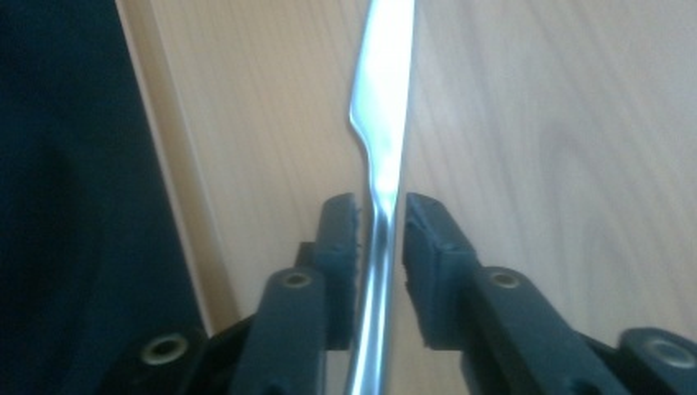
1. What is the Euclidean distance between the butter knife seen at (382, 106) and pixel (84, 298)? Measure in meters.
0.141m.
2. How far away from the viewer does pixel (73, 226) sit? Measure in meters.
0.147m.
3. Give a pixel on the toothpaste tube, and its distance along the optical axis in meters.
No toothpaste tube visible.
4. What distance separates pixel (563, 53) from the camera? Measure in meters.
0.140m.
